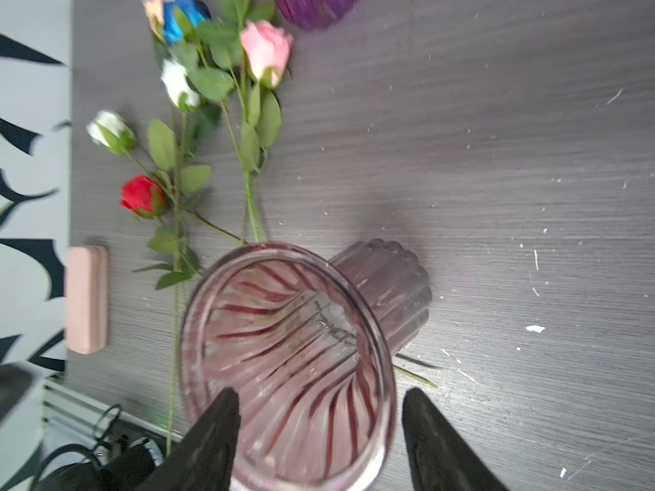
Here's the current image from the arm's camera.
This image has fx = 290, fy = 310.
Operator: Copying the photo's arrangement of the blue rose @ (194, 9) and the purple-blue vase onto a shelf, which side would the purple-blue vase occupy, right or left?
Robot: Right
Operator: In a swap of the blue rose @ (194, 9) and the purple-blue vase, is the blue rose @ (194, 9)'s trip across the image toward the right or left?
Robot: Right
